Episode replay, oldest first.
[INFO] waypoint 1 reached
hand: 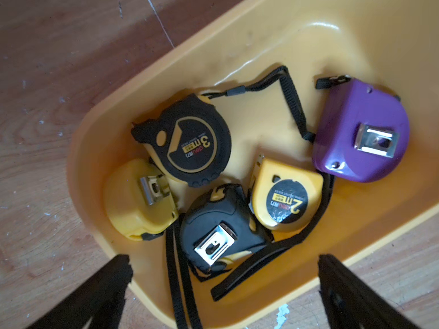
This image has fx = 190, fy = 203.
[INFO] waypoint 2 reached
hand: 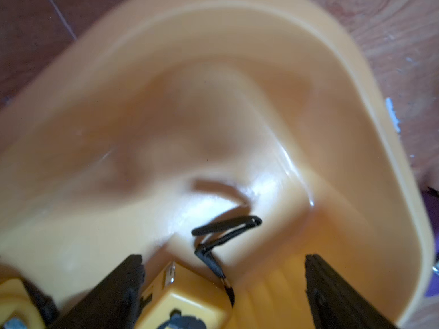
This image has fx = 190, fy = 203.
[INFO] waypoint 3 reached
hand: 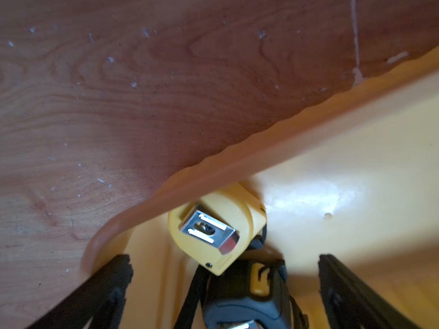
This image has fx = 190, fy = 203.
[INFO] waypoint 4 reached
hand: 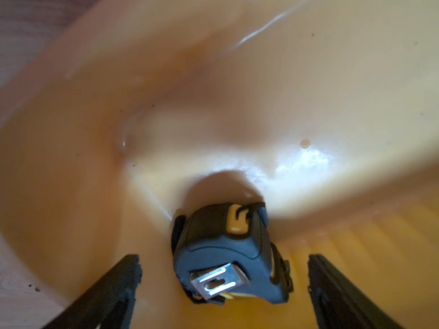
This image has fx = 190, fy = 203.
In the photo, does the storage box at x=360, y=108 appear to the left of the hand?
no

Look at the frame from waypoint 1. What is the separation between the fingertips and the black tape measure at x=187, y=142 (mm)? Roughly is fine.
78 mm

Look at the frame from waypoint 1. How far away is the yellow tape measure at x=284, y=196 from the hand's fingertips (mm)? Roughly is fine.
86 mm

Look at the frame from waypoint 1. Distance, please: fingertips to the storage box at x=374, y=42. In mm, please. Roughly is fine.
191 mm

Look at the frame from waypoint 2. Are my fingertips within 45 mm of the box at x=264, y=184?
no

